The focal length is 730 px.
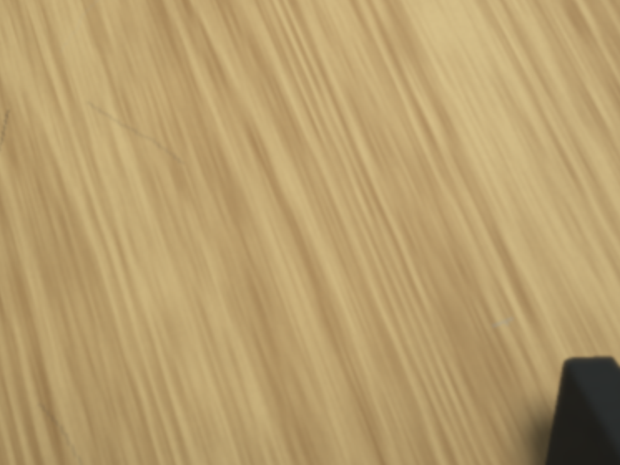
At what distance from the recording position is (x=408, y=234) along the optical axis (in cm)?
11.0

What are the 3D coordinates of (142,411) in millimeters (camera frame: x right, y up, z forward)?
(-25, -26, 108)

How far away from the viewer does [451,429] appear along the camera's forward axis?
10.4 centimetres

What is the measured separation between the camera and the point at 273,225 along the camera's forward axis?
11.2cm

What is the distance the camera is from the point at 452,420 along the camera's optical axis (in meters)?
0.104

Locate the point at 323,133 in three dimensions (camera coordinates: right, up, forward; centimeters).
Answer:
(0.2, 1.6, 11.4)

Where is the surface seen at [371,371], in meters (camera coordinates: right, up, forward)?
(0.009, -0.020, 0.107)

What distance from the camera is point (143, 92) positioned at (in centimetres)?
11.8

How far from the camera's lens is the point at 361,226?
111 millimetres

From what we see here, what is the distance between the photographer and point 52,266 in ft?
0.373

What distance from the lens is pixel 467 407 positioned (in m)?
0.104

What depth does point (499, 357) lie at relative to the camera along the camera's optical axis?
105 mm
